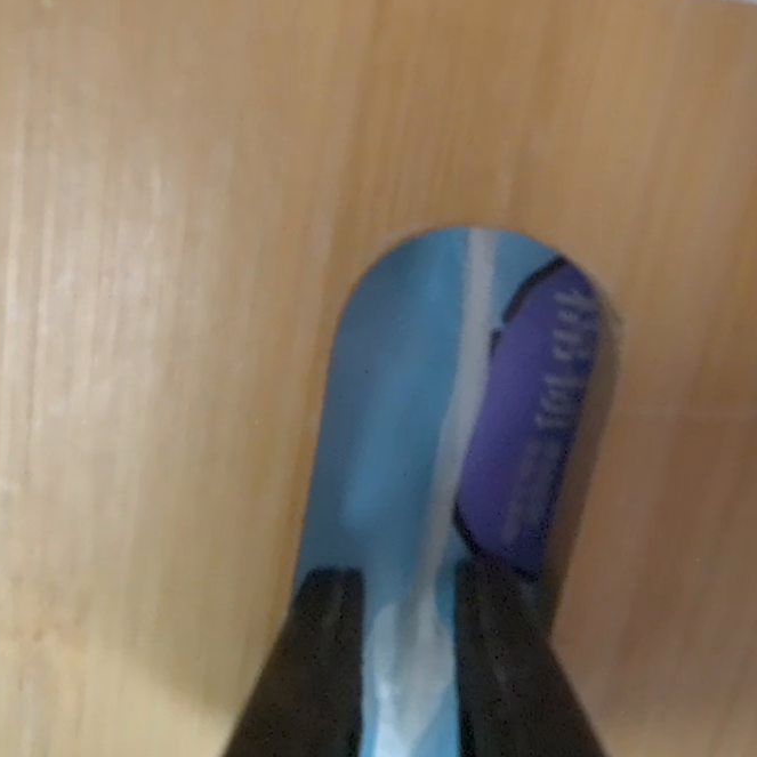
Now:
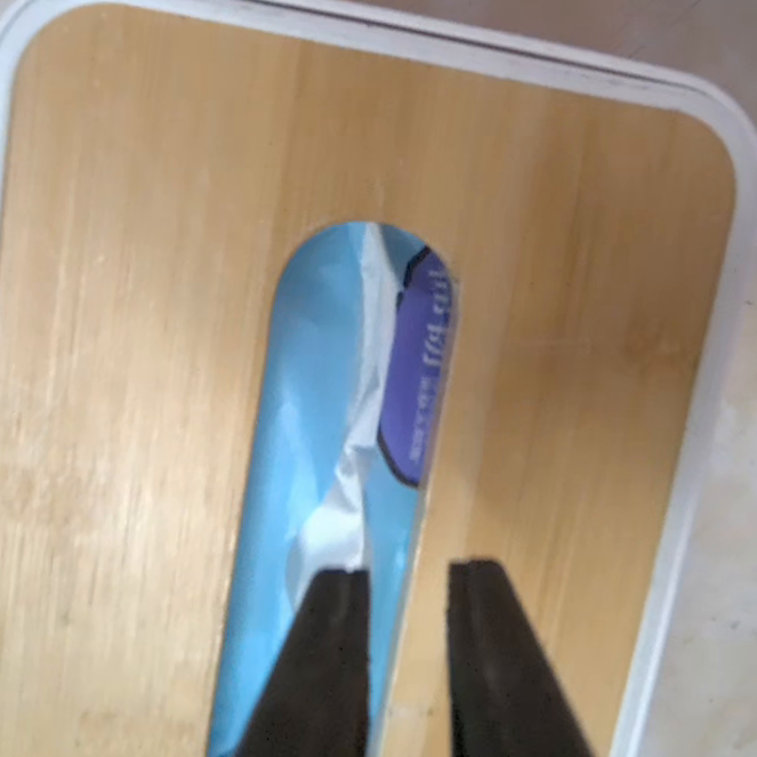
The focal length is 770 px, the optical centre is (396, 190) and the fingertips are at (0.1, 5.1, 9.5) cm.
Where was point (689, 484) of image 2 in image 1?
out of view
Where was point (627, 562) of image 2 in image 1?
out of view
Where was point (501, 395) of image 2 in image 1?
[676, 485]
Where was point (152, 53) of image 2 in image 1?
out of view
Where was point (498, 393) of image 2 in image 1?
[671, 482]
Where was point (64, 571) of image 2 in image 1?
[40, 696]
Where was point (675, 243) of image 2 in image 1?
out of view
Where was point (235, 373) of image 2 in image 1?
[275, 450]
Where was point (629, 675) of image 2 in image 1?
out of view
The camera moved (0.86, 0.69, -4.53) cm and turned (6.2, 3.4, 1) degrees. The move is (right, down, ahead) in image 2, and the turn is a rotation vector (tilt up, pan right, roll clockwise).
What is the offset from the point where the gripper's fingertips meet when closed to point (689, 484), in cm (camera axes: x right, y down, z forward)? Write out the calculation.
In image 1: out of view, so can't triangulate
Depth ≈ 13.2 cm
Right of the camera ≈ 5.0 cm
Down from the camera ≈ 4.7 cm
From the fingertips = (right, down, depth) − fingertips = (5.0, 4.7, 13.2) − (0.1, 5.1, 9.5) = (4.9, -0.4, 3.7) cm
Is that point where the fingertips would close? no
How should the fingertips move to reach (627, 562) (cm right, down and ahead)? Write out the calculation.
In image 1: out of view, so can't triangulate
Depth ≈ 13.4 cm
Right of the camera ≈ 4.0 cm
Down from the camera ≈ 6.1 cm
From the fingertips = (right, down, depth) − fingertips = (4.0, 6.1, 13.4) − (0.1, 5.1, 9.5) = (3.9, 1.0, 3.9) cm
Is that point where the fingertips would close? no
